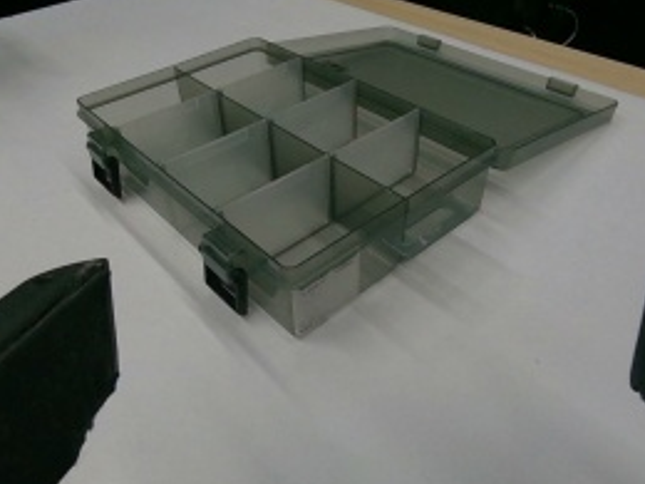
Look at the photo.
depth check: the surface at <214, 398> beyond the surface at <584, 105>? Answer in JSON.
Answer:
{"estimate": false}
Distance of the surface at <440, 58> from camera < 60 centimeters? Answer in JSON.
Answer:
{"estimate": true}
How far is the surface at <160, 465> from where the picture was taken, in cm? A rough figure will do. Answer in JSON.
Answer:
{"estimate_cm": 19}
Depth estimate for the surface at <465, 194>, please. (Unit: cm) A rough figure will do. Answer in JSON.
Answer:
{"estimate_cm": 26}
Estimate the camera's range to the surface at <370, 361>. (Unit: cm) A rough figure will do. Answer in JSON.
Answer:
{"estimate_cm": 22}
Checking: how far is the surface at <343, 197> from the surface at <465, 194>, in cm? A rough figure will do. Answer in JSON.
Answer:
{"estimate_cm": 6}
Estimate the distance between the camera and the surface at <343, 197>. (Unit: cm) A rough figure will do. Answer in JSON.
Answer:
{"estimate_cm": 26}
